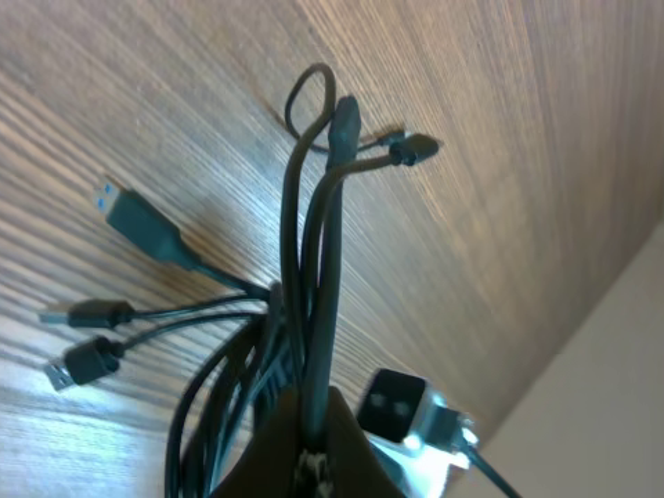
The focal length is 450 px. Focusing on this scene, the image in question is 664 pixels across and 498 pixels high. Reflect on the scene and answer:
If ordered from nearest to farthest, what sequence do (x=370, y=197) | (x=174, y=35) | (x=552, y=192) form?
1. (x=174, y=35)
2. (x=370, y=197)
3. (x=552, y=192)

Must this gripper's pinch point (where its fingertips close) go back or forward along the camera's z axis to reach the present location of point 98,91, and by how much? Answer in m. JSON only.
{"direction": "forward", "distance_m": 0.102}

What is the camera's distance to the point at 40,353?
235 millimetres

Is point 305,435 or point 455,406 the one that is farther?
point 455,406

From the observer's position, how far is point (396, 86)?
30.4cm

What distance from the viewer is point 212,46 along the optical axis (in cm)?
21.8

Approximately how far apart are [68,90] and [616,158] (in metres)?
0.633

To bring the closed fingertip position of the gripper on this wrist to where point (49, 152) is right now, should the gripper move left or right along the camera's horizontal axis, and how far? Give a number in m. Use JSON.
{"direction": "left", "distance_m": 0.122}

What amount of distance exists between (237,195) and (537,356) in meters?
0.693

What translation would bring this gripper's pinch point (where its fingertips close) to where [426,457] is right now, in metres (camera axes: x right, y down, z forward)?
(0.057, 0.081, 0.153)

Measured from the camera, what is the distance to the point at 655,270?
0.845 m

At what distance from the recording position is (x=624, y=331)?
32.50 inches

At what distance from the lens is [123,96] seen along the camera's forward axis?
20.4 centimetres

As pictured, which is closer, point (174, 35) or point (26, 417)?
point (174, 35)

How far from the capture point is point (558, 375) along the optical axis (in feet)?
2.775

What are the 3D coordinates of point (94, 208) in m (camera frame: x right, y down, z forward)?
(-0.118, -0.020, 0.218)

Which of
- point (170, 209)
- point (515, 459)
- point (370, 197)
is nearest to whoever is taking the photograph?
point (170, 209)

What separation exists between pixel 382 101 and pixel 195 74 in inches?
5.20

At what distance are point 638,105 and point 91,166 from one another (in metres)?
0.615

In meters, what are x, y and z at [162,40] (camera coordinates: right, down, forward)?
(-0.078, -0.096, 0.204)

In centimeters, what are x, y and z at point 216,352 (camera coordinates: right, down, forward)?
(-7.6, 6.8, 29.2)

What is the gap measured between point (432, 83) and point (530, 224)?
0.275 metres

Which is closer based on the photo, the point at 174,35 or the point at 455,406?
the point at 174,35

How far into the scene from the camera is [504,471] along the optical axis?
0.820m

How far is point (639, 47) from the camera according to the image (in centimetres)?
49.0

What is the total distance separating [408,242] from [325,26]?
0.657ft

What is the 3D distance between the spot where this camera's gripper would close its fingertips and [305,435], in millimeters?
22
